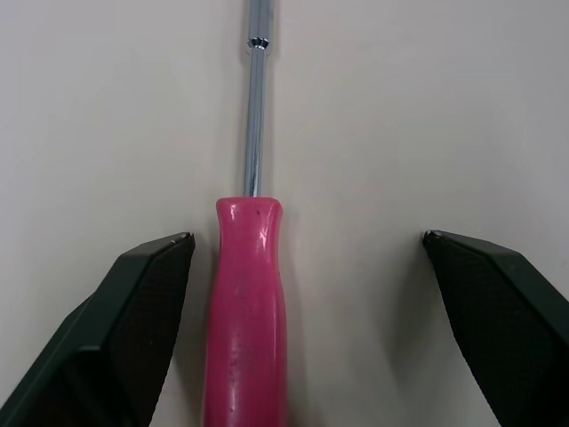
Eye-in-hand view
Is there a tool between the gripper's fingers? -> Yes, there is.
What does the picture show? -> A tool with a pink handle and a metal shaft lies on a pale surface between two dark gripper fingers.
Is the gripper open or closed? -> Open.
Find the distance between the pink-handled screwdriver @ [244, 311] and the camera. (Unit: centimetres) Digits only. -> 8.2
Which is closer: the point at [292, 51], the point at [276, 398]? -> point at [276, 398]
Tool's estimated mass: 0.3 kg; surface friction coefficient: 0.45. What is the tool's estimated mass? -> The tool's estimated mass is 0.3 kg.
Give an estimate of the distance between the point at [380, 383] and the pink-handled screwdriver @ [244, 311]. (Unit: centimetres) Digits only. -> 4.0
